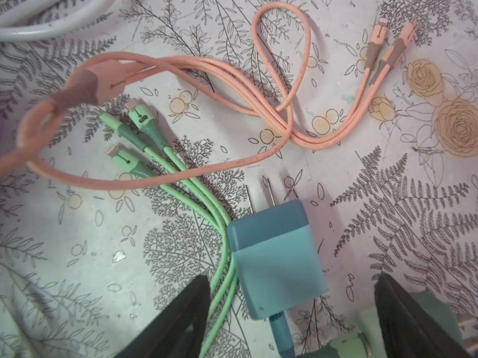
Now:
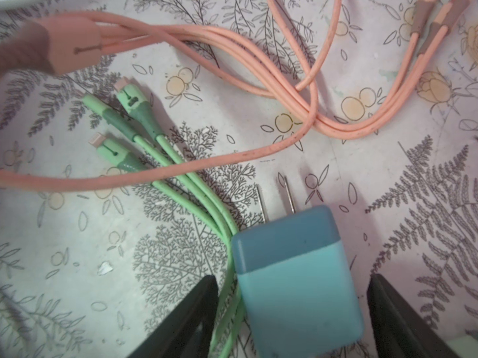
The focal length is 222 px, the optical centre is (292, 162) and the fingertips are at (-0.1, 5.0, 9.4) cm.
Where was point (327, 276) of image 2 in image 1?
[299, 249]
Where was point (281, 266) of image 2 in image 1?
[265, 244]
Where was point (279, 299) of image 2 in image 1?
[263, 268]
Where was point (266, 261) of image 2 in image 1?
[253, 240]
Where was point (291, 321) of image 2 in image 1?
[273, 284]
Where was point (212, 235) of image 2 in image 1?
[209, 227]
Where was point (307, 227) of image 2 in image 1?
[284, 215]
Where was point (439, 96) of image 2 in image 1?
[386, 116]
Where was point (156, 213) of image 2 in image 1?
[162, 210]
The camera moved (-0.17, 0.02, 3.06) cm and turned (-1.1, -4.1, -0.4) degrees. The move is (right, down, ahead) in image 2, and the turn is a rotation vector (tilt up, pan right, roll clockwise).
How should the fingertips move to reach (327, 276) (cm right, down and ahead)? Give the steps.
Same point in image 1: (299, 249)
Lens distortion: small
Corrected for the turn = (299, 249) rotated by (1.1, 4.1, 0.4) degrees = (314, 245)
Disparity in y = 245 - 276 = -31 px
Pixels from centre = 245 - 162 = 83 px
Depth = (focal length * move down - pixels from centre * move ahead) / disparity = (222 * 0.02 - 83 * 3.06) / (-31) = (4.44 - 253.98) / (-31) = -249.54 / (-31) = 8.0 cm
Right of the camera ≈ 1.3 cm
Down from the camera ≈ 3.9 cm
From the fingertips = (right, down, depth) - fingertips = (1.3, 3.9, 8.0) - (-0.1, 5.0, 9.4) = (1.4, -1.1, -1.4) cm
If I closed now, would that point be between the fingertips? maybe
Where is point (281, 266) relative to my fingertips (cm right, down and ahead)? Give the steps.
Same point in image 1: (265, 244)
Lens distortion: small
Corrected for the turn = (265, 244) rotated by (1.1, 4.1, 0.4) degrees = (281, 239)
Disparity in y = 239 - 266 = -27 px
Pixels from centre = 239 - 162 = 77 px
Depth = (focal length * move down - pixels from centre * move ahead) / disparity = (222 * 0.02 - 77 * 3.06) / (-27) = (4.44 - 235.62) / (-27) = -231.18 / (-27) = 8.6 cm
Right of the camera ≈ -0.4 cm
Down from the camera ≈ 3.8 cm
From the fingertips = (right, down, depth) - fingertips = (-0.4, 3.8, 8.6) - (-0.1, 5.0, 9.4) = (-0.3, -1.2, -0.8) cm
If I closed now, would that point be between the fingertips? maybe
